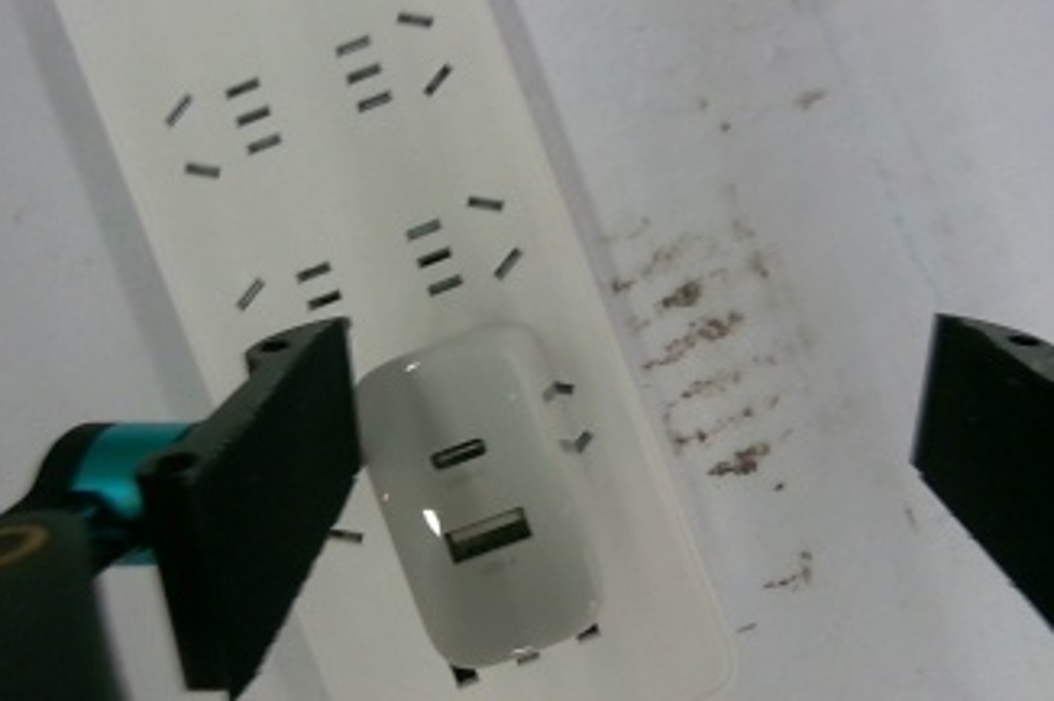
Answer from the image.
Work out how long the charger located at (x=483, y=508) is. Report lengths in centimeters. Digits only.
6.1
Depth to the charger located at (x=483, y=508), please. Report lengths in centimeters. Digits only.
13.3
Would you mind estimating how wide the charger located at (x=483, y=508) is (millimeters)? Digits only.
37
